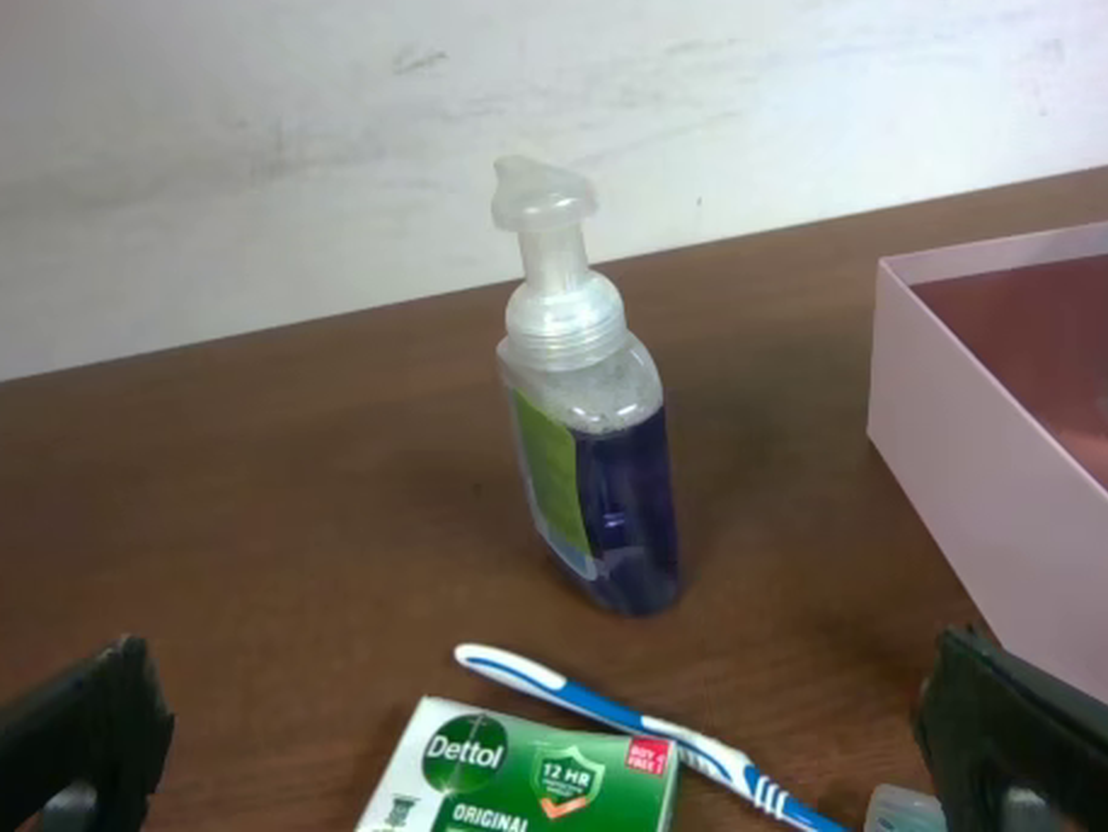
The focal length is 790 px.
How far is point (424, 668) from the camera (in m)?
0.32
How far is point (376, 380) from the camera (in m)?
0.53
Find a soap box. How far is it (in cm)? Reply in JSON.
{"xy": [547, 782], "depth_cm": 22.9}
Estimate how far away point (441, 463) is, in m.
0.43
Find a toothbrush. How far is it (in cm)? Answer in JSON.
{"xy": [606, 707], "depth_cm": 27.2}
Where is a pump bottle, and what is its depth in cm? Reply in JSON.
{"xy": [589, 419], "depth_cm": 26.5}
